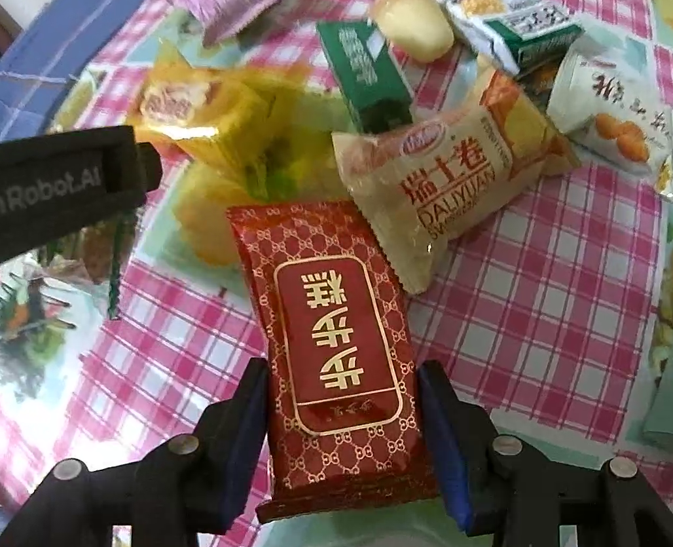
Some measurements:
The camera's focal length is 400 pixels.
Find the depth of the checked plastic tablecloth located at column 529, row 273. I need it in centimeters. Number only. 15.5
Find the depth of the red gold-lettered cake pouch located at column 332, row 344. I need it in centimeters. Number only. 12.3
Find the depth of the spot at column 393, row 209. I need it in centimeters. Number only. 14.0
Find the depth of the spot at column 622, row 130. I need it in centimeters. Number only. 14.2
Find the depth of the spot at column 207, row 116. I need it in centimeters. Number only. 15.9
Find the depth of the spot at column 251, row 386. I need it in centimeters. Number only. 10.4
